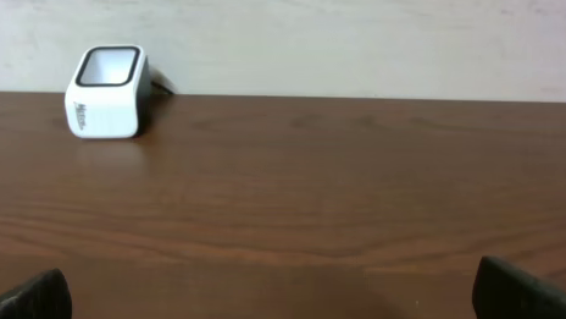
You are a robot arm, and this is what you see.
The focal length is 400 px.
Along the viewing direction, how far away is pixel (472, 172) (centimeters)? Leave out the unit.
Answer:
43.6
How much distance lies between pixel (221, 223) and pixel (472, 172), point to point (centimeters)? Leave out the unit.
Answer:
27.5
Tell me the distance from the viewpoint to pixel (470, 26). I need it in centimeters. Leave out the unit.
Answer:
54.8
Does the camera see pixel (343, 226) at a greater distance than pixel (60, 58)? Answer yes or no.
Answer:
no
